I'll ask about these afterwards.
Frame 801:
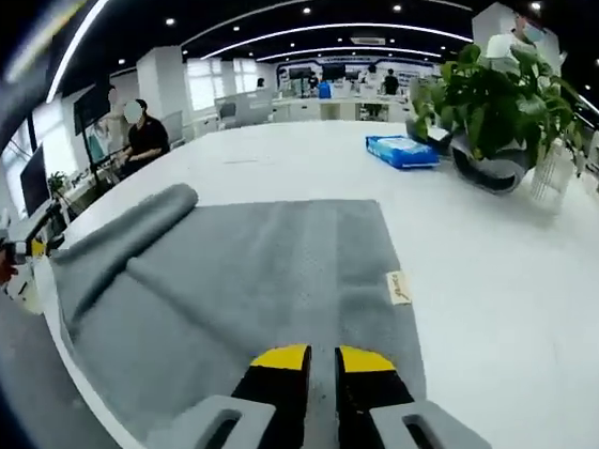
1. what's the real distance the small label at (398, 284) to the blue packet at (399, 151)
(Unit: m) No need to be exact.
Best guess: 0.32 m.
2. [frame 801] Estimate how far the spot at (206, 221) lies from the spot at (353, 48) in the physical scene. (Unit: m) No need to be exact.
About 6.99 m apart.
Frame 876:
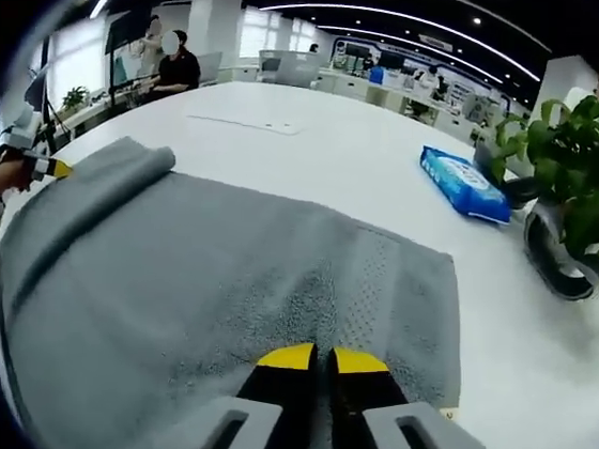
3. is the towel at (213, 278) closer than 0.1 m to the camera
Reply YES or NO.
NO.
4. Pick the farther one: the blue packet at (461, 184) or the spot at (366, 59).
The spot at (366, 59).
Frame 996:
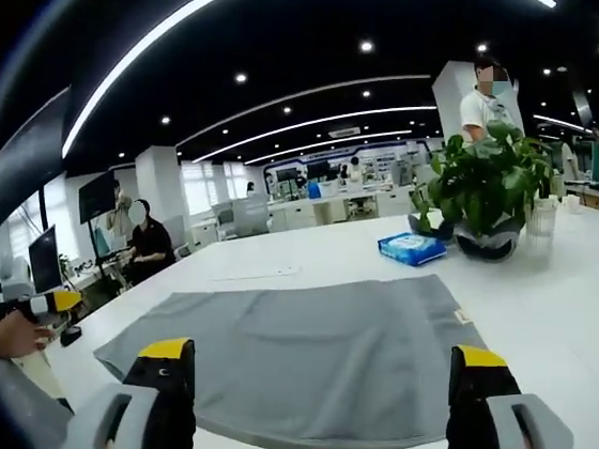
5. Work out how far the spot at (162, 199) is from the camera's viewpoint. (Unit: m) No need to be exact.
3.71 m.
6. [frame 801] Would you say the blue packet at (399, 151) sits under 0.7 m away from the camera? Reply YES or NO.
YES.
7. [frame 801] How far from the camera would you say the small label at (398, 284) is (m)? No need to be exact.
0.18 m, roughly.
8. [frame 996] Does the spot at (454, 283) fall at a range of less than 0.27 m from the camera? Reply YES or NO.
NO.
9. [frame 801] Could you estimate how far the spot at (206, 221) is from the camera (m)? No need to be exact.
Estimated at 0.32 m.
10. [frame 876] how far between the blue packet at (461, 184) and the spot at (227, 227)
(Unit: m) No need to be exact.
0.29 m or so.
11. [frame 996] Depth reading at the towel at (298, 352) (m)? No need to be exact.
Close to 0.27 m.
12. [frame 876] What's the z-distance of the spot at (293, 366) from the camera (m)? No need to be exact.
Depth: 0.08 m.
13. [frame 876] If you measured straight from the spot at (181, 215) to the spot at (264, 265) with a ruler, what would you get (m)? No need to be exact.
About 0.09 m.
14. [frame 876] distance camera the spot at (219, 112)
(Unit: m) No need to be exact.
About 0.47 m.
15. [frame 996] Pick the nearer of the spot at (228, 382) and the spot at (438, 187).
The spot at (228, 382) is nearer.
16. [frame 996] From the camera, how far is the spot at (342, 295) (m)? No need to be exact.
That's 0.41 m.
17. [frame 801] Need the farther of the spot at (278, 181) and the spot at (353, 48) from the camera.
The spot at (353, 48), it's more distant.
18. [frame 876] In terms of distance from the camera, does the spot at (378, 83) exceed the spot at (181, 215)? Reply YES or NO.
YES.
